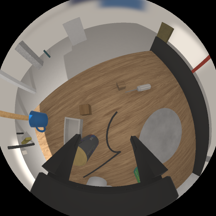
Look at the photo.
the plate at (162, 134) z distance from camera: 22 cm
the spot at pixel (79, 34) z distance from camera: 122 cm
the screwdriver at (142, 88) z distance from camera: 24 cm
